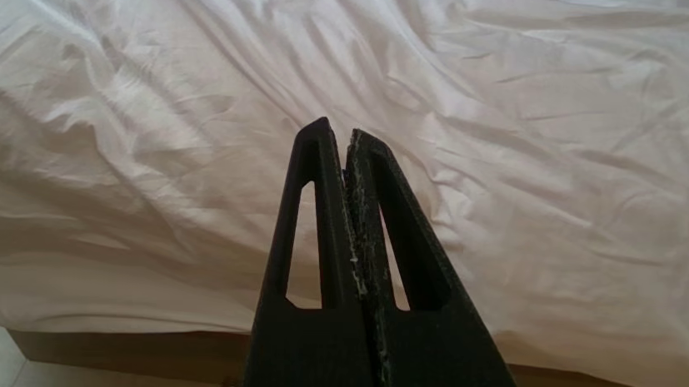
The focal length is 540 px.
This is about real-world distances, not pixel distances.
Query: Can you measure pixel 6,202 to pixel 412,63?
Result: Roughly 34.8 centimeters in a straight line.
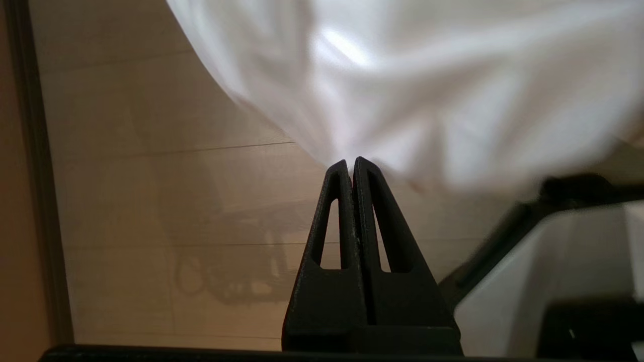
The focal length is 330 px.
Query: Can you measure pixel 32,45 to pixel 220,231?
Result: Roughly 54.0 centimeters in a straight line.
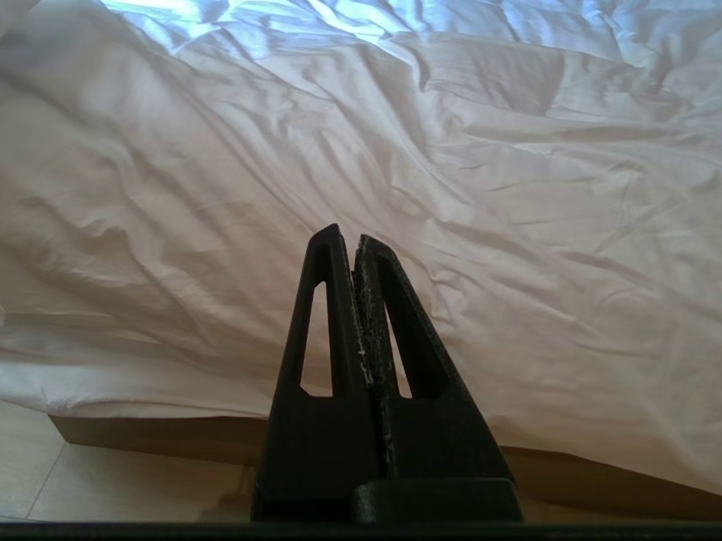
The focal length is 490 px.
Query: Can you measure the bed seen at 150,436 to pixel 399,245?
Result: Roughly 56.5 centimeters in a straight line.
